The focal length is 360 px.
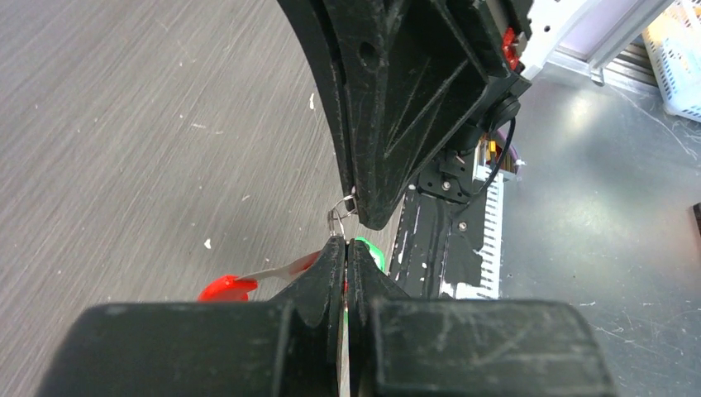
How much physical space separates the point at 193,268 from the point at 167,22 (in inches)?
14.32

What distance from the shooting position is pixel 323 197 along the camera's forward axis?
420mm

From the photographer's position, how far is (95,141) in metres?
0.395

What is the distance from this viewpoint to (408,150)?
0.505 ft

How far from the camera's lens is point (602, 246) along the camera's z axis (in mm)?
466

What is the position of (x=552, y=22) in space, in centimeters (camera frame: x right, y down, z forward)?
(18.8, -16.5, 32.7)

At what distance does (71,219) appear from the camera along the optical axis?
35.2 centimetres

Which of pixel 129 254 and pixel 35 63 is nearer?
pixel 129 254

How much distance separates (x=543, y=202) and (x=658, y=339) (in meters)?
0.202

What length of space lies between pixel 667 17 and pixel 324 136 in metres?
0.738

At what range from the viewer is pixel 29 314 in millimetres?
308

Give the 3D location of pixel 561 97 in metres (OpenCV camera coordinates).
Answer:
(0.357, -0.175, 0.597)

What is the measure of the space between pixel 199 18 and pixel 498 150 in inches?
18.72

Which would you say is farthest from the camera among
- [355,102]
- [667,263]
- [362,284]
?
[667,263]

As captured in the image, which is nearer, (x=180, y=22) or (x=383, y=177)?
(x=383, y=177)

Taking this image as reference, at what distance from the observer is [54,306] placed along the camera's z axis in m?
0.315

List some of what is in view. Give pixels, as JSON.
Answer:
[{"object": "thin silvery key blade", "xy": [332, 222]}, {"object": "green tag", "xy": [379, 259]}]

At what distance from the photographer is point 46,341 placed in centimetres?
30.2
